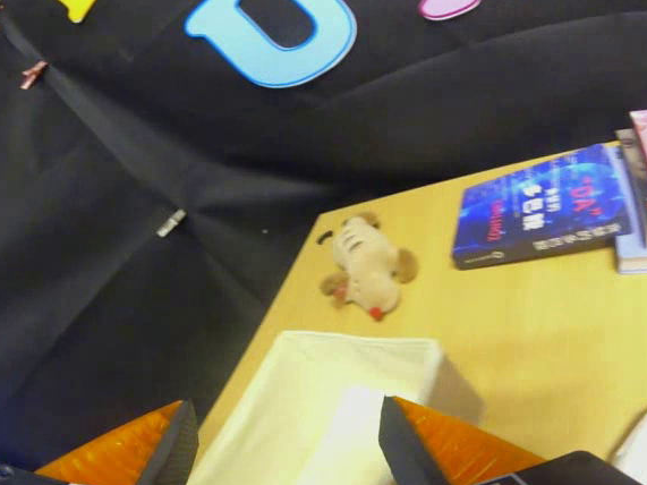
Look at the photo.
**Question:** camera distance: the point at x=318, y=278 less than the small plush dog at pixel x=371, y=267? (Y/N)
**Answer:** N

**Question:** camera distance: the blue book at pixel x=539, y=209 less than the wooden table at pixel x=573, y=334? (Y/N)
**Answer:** N

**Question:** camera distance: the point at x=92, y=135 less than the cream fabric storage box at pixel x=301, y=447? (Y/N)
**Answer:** N

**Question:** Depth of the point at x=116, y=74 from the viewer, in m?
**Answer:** 0.848 meters

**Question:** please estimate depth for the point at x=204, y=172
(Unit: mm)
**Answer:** 1081 millimeters

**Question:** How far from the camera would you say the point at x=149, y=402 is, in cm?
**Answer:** 87.1 centimeters

